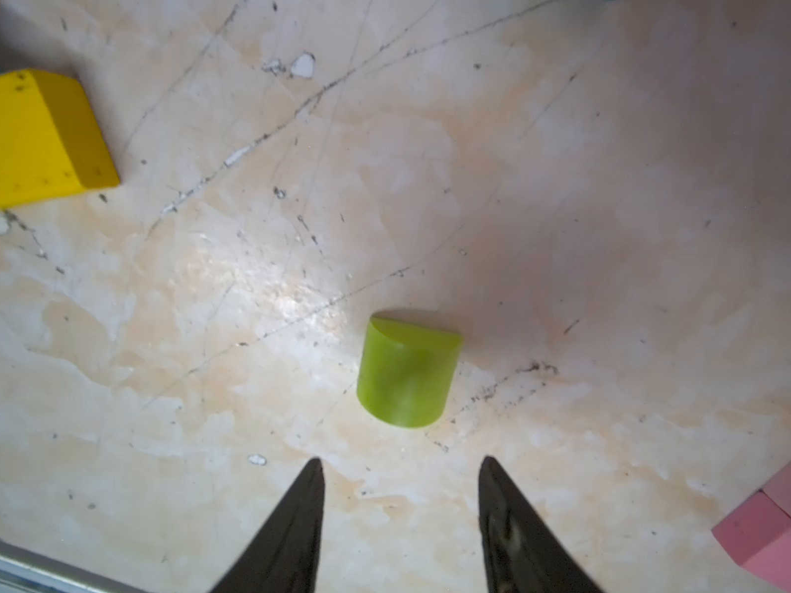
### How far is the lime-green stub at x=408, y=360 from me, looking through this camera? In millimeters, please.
112 mm.

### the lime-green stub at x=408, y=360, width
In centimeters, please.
3.3 cm.

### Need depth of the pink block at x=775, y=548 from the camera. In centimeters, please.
13.9 cm.

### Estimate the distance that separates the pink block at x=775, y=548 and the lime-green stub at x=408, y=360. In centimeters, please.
17.5 cm.

